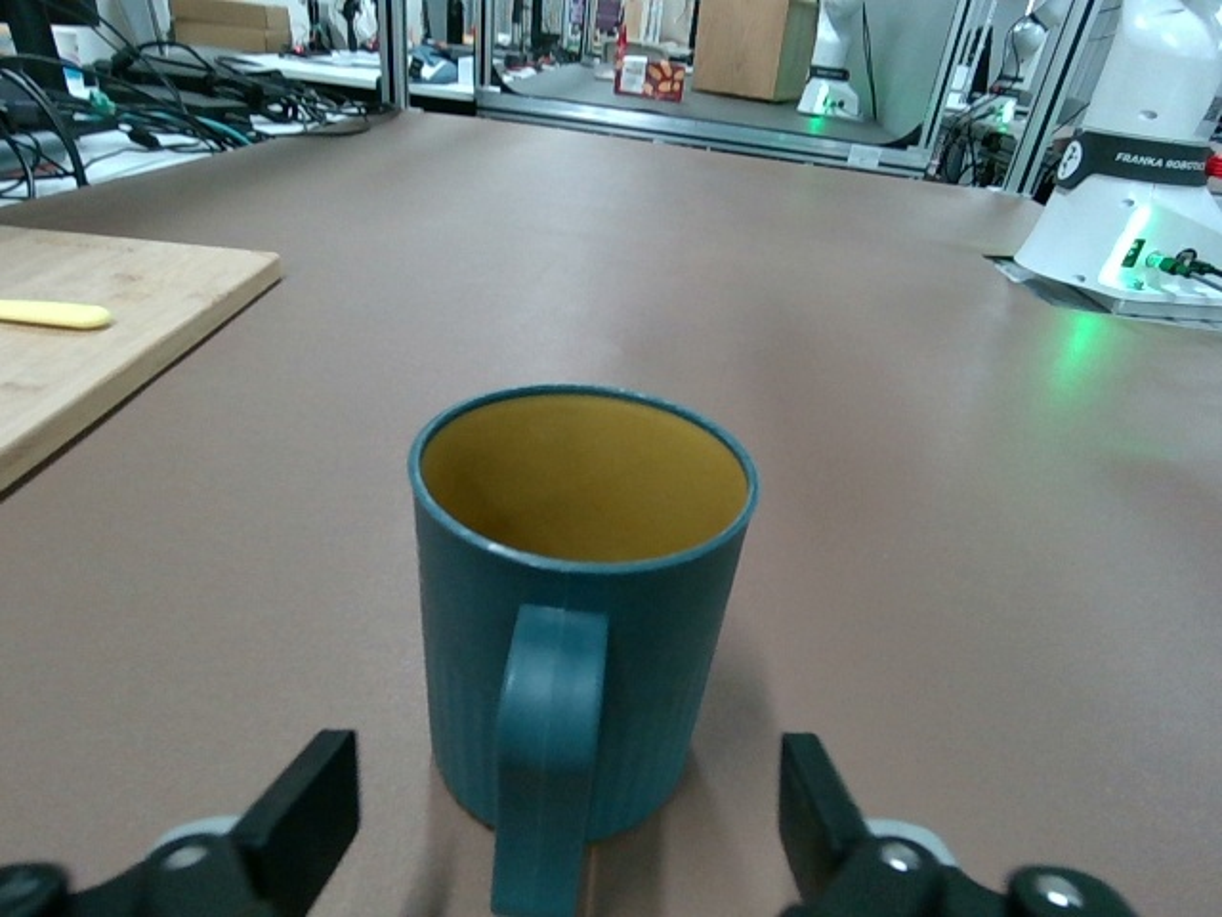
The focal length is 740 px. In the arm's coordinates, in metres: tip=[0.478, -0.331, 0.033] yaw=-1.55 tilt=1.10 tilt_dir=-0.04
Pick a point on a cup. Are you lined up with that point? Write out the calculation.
Cup: pixel (650, 612)
Going straight down, the gripper lands at: (570, 746)
Offset right in the picture ≈ 0.013 m
Offset up in the picture ≈ 0.006 m
Picture right, in the arm's axes = (cos(yaw), sin(yaw)) = (cos(-1.55), sin(-1.55)) = (0.021, -1.000)
Picture up, in the arm's axes = (-sin(yaw), cos(yaw)) = (1.000, 0.021)
Move = offset right · picture right + offset up · picture up = 0.013 · (0.021, -1.000) + 0.006 · (1.000, 0.021) = (0.006, -0.013) m
Goal = tip + move = (0.478, -0.331) + (0.006, -0.013) = (0.484, -0.344) m
Distance to move = √(0.006² + (-0.013)²) = 0.014 m
Lined up (within 0.02 m)? 0.014 < 0.02, so yes
